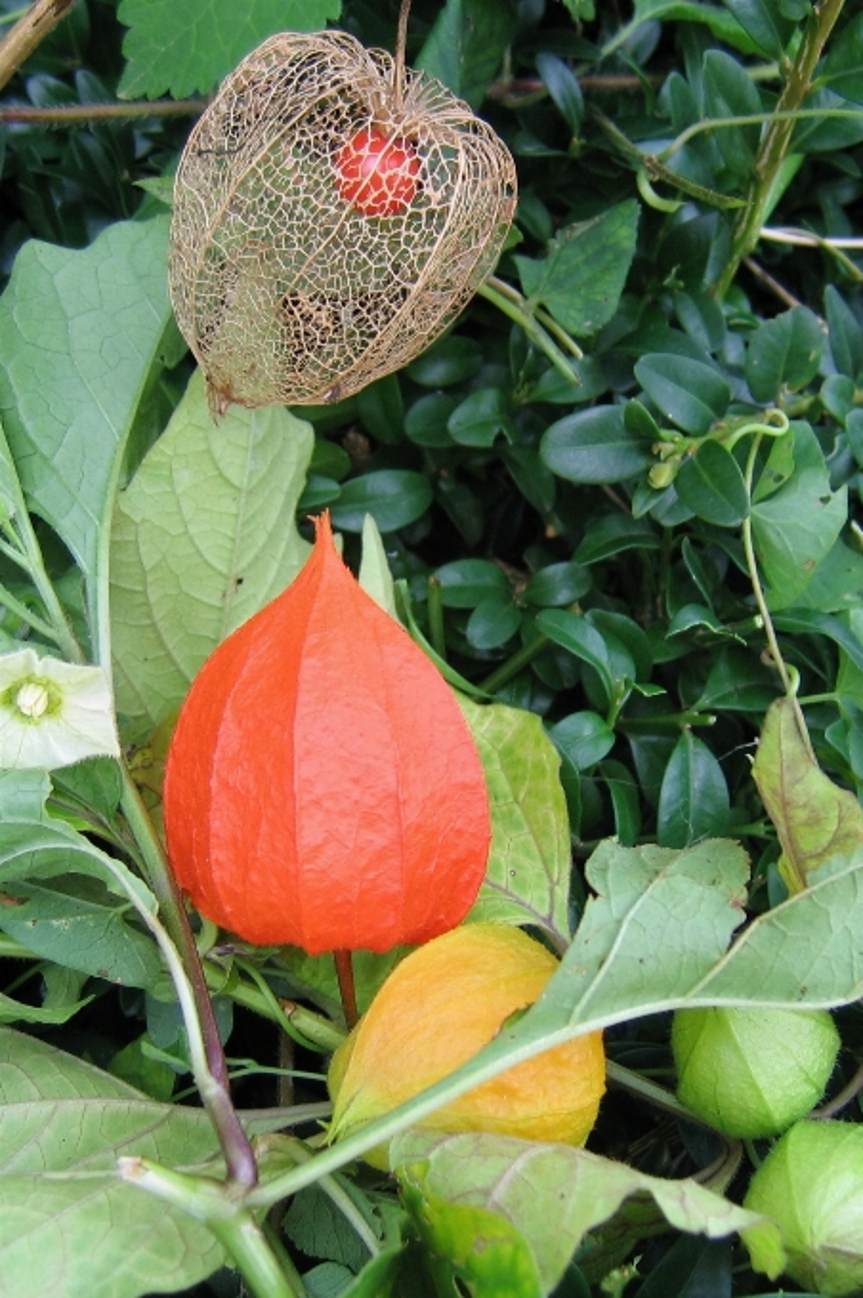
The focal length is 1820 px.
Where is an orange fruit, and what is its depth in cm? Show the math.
Location: (455, 1031)
Edges: (354, 1031), (604, 1060)
Apparent span = sqrt((604 - 354)**2 + (1060 - 1031)**2) = 252 px
Real span ~ 3.1 cm
Depth = focal length * real span / apparent span = 1820 * 3.1 / 252 = 22.4 cm
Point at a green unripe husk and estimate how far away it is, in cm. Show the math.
Location: (753, 1066)
Edges: (678, 1071), (835, 1062)
Apparent span = sqrt((835 - 678)**2 + (1071 - 1062)**2) = 157 px
Real span ~ 2.0 cm
Depth = focal length * real span / apparent span = 1820 * 2.0 / 157 = 23.2 cm
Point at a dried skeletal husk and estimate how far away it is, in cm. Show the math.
Location: (308, 239)
Edges: (224, 407), (407, 71)
Apparent span = sqrt((407 - 224)**2 + (407 - 71)**2) = 383 px
Real span ~ 5.0 cm
Depth = focal length * real span / apparent span = 1820 * 5.0 / 383 = 23.8 cm
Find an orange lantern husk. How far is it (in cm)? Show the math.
Location: (325, 775)
Edges: (317, 520), (352, 947)
Apparent span = sqrt((352 - 317)**2 + (947 - 520)**2) = 428 px
Real span ~ 5.4 cm
Depth = focal length * real span / apparent span = 1820 * 5.4 / 428 = 23.0 cm
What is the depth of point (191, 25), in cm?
26.3
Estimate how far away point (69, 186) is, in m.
0.292
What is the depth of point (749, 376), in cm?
27.6
